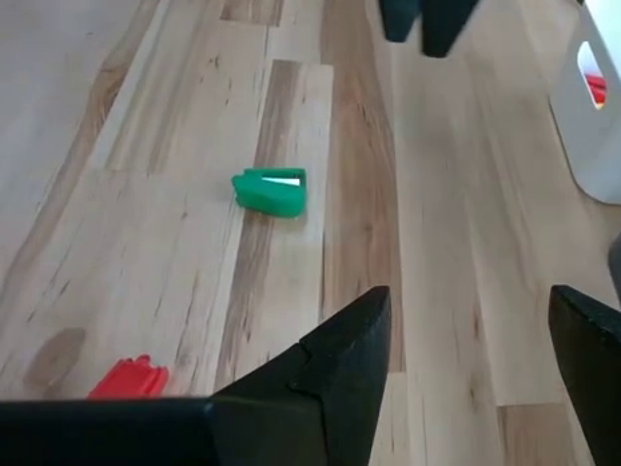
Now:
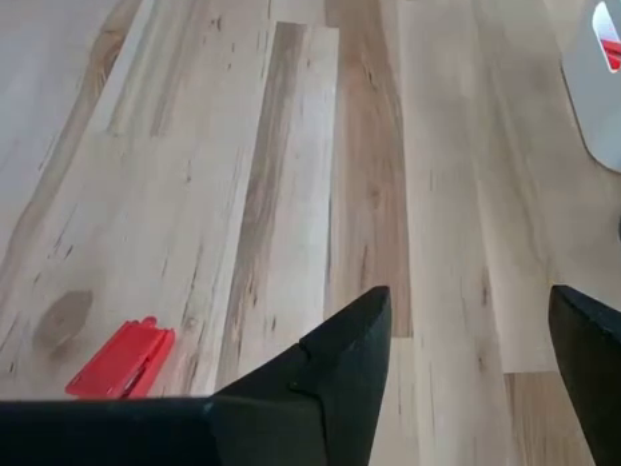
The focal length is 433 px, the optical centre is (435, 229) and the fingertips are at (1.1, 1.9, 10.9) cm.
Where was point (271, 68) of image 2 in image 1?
[267, 105]
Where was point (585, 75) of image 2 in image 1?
[572, 110]
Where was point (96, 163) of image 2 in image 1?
[94, 199]
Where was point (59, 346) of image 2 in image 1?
[51, 385]
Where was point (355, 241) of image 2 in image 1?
[349, 276]
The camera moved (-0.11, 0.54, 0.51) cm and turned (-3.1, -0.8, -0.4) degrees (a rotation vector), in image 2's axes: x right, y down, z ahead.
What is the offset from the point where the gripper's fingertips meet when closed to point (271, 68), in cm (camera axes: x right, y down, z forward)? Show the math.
Match in image 1: (267, 105)
Lens distortion: small
Without the rotation = (267, 105) rotated by (3.1, 0.8, 0.4) degrees = (272, 79)
Disparity in y = 79 - 68 = 11 px
Pixels from centre = 79 - 229 = -150 px
Depth = (focal length · move down - pixels from centre · move ahead) / disparity = (433 · 0.54 - (-150) · 0.51) / 11 = (233.82 - (-76.5)) / 11 = 310.32 / 11 = 28.2 cm
Right of the camera ≈ -10.8 cm
Down from the camera ≈ -10.6 cm
Offset = (right, down, depth) - fingertips = (-10.8, -10.6, 28.2) - (1.1, 1.9, 10.9) = (-11.9, -12.5, 17.3) cm
Between the fingers? no
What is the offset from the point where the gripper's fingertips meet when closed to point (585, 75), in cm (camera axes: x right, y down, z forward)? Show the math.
Match in image 1: (572, 110)
Lens distortion: small
Without the rotation = (572, 110) rotated by (3.1, 0.8, 0.4) degrees = (582, 85)
Disparity in y = 85 - 75 = 10 px
Pixels from centre = 85 - 229 = -144 px
Depth = (focal length · move down - pixels from centre · move ahead) / disparity = (433 · 0.54 - (-144) · 0.51) / 10 = (233.82 - (-73.44)) / 10 = 307.26 / 10 = 30.7 cm
Right of the camera = (x - centre x) · depth / focal length = (585 - 435) · 30.7 / 433 = 10.6 cm
Down from the camera = (y - centre y) · depth / focal length = (75 - 229) · 30.7 / 433 = -10.9 cm
Offset = (right, down, depth) - fingertips = (10.6, -10.9, 30.7) - (1.1, 1.9, 10.9) = (9.5, -12.8, 19.8) cm
Between the fingers? no
